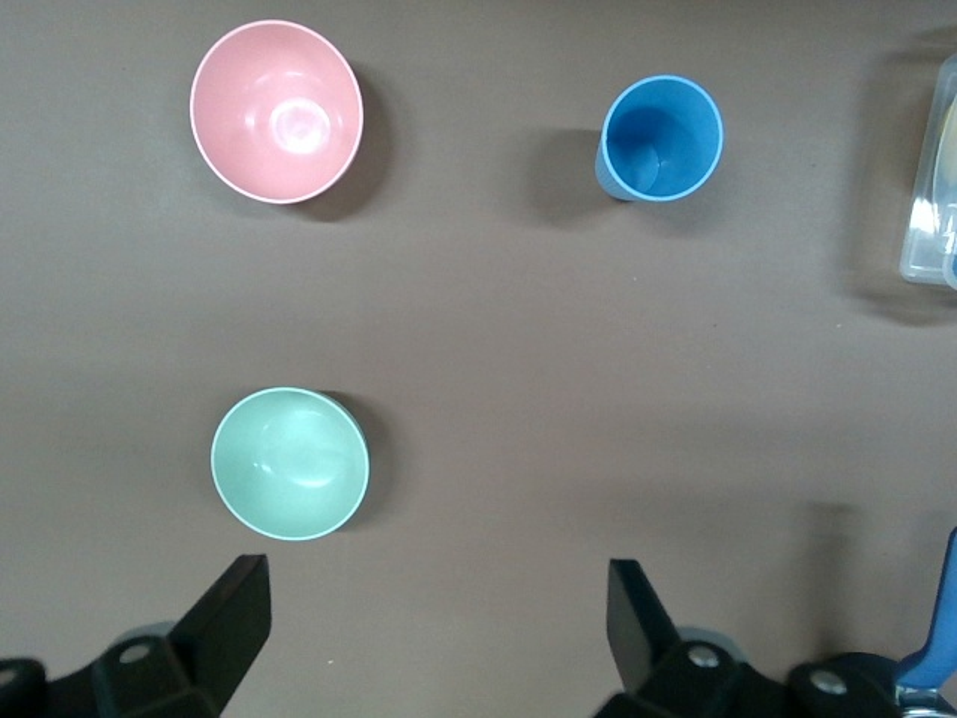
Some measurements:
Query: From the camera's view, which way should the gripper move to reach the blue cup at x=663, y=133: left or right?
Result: right
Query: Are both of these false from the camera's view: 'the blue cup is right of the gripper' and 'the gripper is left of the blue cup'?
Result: no
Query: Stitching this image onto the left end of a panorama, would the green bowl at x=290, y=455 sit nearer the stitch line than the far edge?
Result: no
